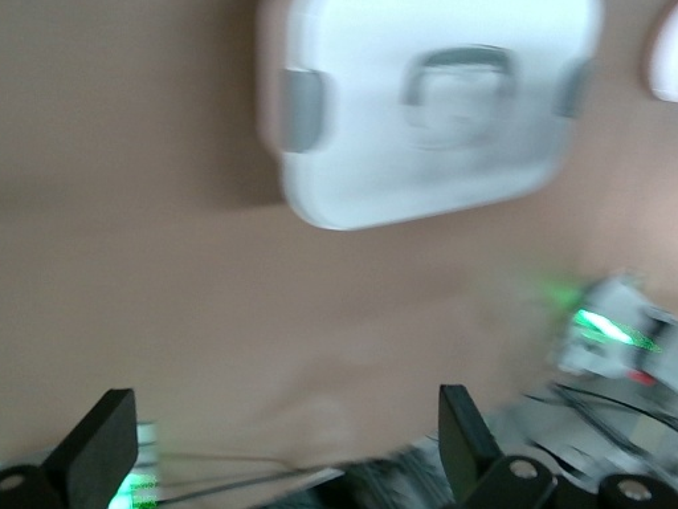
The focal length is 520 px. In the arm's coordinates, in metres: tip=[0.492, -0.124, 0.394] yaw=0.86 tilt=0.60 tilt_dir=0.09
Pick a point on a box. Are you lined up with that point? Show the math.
Box: pixel (438, 77)
Going straight down, the gripper lands at: (122, 91)
Offset right in the picture ≈ 0.259 m
Offset up in the picture ≈ 0.010 m
Picture right, in the arm's axes = (cos(yaw), sin(yaw)) = (cos(0.86), sin(0.86)) = (0.652, 0.758)
Picture up, in the arm's axes = (-sin(yaw), cos(yaw)) = (-0.758, 0.652)
Move = offset right * picture right + offset up * picture up = 0.259 * (0.652, 0.758) + 0.010 * (-0.758, 0.652) = (0.161, 0.203) m
Goal = tip + move = (0.492, -0.124) + (0.161, 0.203) = (0.653, 0.079) m
Distance to move = sqrt(0.161^2 + 0.203^2) = 0.259 m
Lined up (within 0.02 m)? 0.259 >= 0.02, so no
